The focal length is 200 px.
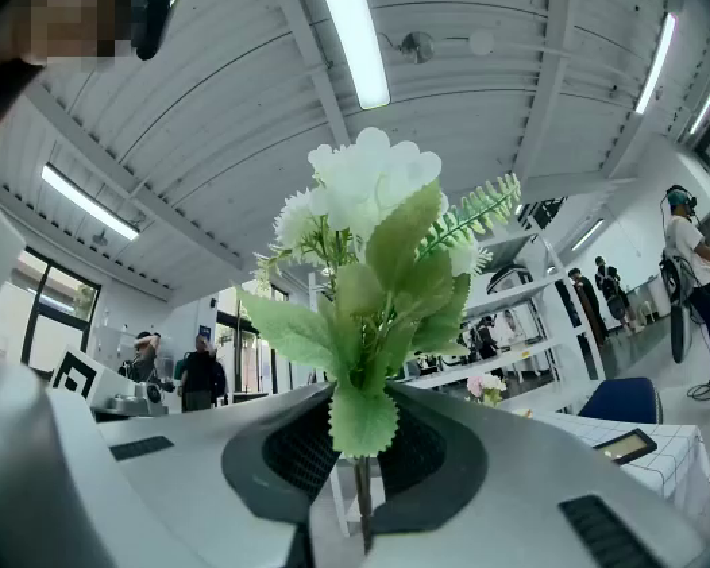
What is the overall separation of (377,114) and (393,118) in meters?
0.147

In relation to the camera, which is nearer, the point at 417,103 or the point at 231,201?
the point at 417,103

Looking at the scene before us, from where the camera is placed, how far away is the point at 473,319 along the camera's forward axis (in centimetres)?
177.9

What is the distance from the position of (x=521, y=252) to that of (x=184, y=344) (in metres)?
5.346

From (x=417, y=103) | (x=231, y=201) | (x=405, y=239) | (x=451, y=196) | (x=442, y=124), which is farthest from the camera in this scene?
(x=451, y=196)

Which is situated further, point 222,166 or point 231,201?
point 231,201

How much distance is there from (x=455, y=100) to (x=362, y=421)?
85.15 inches

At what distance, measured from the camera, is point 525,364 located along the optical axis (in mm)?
3222

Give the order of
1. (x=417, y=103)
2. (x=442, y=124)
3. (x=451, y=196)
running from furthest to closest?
1. (x=451, y=196)
2. (x=442, y=124)
3. (x=417, y=103)

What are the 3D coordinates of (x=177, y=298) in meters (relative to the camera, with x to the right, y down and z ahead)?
(-3.190, 0.276, 2.998)

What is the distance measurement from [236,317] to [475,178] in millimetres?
5808

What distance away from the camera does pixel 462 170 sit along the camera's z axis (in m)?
1.946

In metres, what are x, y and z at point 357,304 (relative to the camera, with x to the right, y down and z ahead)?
(0.001, 0.010, 0.103)

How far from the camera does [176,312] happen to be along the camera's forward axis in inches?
128.57

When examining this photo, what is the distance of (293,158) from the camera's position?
159.6 cm

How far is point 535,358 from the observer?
3009 mm

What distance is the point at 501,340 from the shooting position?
147.84 inches

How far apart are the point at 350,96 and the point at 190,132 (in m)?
1.292

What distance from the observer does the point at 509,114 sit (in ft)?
4.296

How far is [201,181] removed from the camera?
1543 mm

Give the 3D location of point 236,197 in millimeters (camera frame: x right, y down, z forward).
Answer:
(-1201, -874, 1815)

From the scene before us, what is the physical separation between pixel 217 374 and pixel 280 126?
156.70 inches
